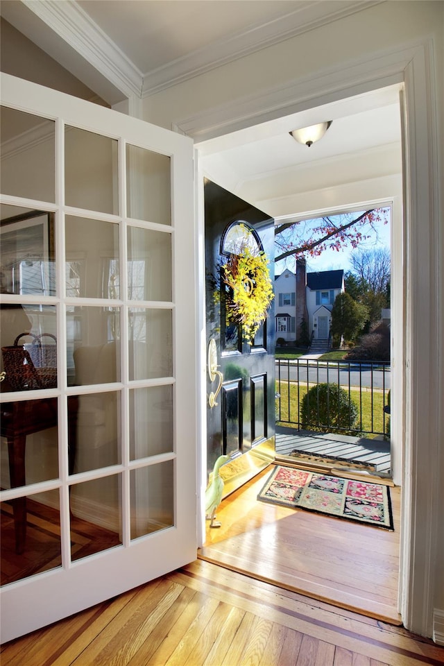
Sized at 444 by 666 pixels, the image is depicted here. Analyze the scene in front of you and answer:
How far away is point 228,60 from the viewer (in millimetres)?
1682

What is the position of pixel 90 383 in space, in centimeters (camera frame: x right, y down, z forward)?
(-59, 22, 155)

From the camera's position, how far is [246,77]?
5.43 feet

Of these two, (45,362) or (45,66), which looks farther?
(45,66)

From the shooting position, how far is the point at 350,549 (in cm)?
192

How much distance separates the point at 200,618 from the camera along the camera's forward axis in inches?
56.4

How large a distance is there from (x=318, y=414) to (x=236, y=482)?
1.29 m

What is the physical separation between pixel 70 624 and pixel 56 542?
1.05 feet

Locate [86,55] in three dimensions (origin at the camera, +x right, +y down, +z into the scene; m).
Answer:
(-0.64, -1.31, 1.63)

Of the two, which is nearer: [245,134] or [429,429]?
[429,429]

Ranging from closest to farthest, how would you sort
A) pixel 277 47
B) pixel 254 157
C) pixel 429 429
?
pixel 429 429, pixel 277 47, pixel 254 157

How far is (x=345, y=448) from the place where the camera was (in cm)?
323

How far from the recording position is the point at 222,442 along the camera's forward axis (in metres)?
2.40

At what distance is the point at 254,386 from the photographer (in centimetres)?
279

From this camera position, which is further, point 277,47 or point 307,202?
point 307,202

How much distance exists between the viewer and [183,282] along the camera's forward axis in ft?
5.75

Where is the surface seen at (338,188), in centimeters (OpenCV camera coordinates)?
(95, -119, 284)

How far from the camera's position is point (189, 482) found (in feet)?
5.82

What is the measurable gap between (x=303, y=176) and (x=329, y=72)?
1.50m

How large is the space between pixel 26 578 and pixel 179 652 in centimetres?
65

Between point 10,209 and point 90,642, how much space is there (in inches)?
66.7

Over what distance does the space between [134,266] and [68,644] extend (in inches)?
60.7

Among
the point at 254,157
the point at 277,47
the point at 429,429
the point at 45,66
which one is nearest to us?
the point at 429,429
